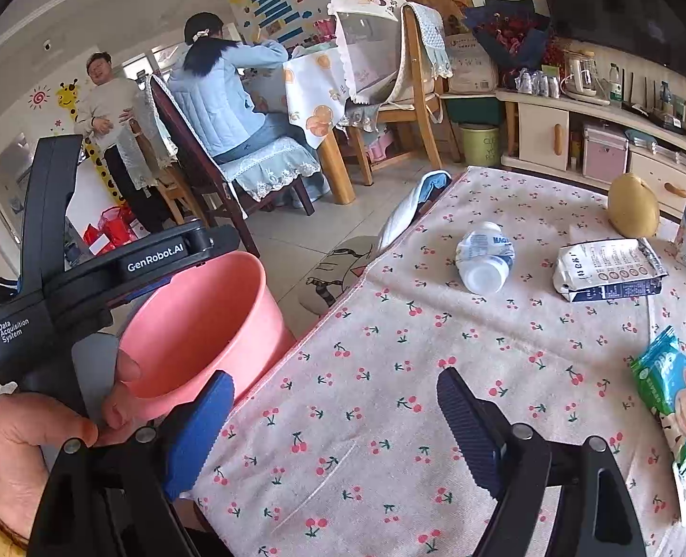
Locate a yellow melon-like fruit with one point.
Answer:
(633, 211)

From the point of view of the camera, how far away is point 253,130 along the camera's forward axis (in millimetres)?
1117

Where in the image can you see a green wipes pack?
[669,385]

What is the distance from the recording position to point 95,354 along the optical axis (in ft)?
0.354

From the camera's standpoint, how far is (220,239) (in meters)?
0.168

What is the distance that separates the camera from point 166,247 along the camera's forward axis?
109 millimetres

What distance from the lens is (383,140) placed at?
1684mm

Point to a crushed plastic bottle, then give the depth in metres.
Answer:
(484,259), 0.234 metres

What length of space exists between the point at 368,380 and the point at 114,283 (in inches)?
7.41

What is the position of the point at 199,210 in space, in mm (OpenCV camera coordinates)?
(-744, -362, 1371)

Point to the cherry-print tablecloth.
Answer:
(360, 361)

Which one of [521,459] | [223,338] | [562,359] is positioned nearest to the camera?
[521,459]

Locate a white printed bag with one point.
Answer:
[607, 271]

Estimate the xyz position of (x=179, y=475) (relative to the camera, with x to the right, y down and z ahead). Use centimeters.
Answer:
(-4.6, 5.5, 5.9)

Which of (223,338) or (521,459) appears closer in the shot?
(521,459)

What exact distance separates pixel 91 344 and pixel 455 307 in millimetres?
269

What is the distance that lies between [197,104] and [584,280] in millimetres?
1346

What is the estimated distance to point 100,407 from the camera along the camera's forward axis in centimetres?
10.1

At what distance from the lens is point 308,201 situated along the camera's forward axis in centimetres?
145.1

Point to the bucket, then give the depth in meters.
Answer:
(203, 332), 0.386 meters

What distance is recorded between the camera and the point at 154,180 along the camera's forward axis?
4.097 feet

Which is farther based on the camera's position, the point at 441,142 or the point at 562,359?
the point at 441,142

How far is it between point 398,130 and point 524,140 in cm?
89.5
